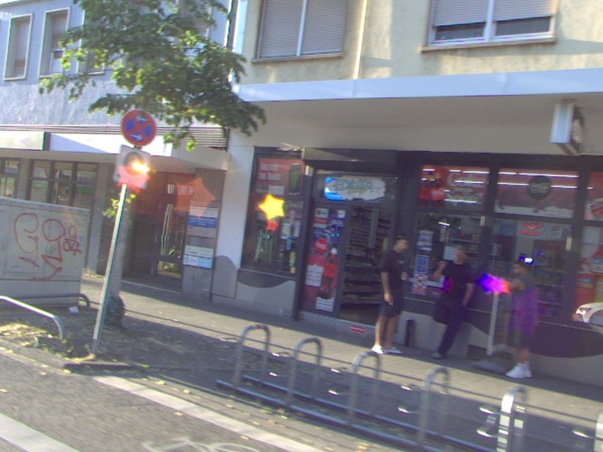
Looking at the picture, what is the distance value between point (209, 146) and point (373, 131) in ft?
13.4

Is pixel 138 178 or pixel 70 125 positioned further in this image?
pixel 70 125

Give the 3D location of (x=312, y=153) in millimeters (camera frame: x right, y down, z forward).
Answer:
(226, -1301, 11059)

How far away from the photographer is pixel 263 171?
1225 cm

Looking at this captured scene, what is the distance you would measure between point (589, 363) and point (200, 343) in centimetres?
562

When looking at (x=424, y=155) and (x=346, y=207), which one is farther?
(x=346, y=207)

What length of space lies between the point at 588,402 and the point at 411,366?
2.37m

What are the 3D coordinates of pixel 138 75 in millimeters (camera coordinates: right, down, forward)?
(-1744, -1554, 6639)

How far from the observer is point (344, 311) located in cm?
1272

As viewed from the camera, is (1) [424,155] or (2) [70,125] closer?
(1) [424,155]

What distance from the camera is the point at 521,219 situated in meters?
8.93

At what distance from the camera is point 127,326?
8737 mm

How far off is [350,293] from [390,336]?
4.55 m

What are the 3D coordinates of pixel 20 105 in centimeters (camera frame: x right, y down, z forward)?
(-796, -329, 1785)

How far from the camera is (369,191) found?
35.0 feet

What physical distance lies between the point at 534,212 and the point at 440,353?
259 centimetres

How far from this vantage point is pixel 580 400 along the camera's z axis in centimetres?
719

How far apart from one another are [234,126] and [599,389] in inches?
241

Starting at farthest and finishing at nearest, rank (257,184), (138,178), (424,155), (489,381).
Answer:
(257,184), (424,155), (489,381), (138,178)

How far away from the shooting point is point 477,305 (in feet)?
30.4

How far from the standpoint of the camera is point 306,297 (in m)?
11.3

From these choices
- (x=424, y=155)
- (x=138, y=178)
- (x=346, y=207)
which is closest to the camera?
(x=138, y=178)

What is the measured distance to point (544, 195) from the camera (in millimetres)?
8743
